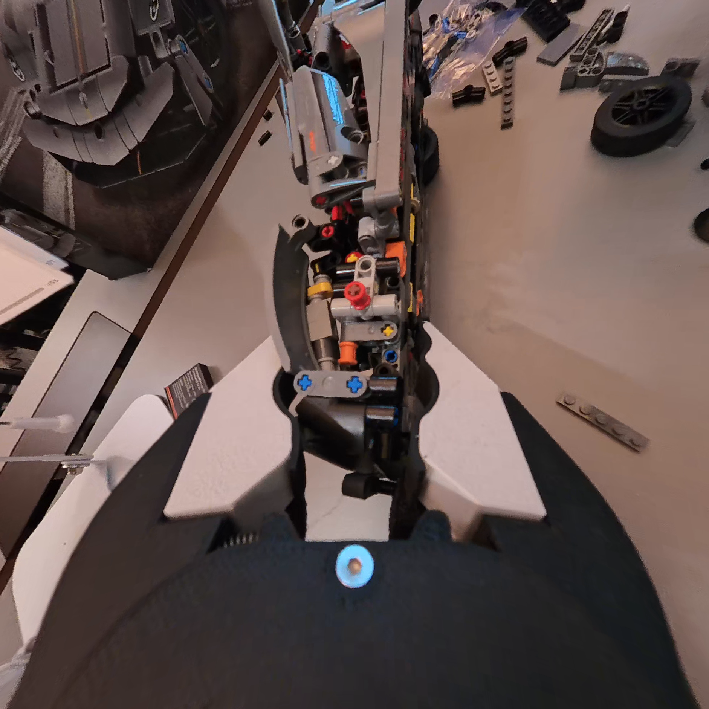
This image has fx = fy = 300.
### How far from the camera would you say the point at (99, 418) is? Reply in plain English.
Estimated at 311 millimetres.

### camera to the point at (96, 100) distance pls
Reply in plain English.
I'd estimate 261 millimetres.

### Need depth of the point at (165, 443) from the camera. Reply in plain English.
That's 75 millimetres.

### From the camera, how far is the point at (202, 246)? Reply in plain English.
Estimated at 324 millimetres.

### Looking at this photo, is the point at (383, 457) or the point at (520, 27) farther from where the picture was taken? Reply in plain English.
The point at (520, 27) is further away.

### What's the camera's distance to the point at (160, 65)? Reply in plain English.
Close to 285 millimetres.

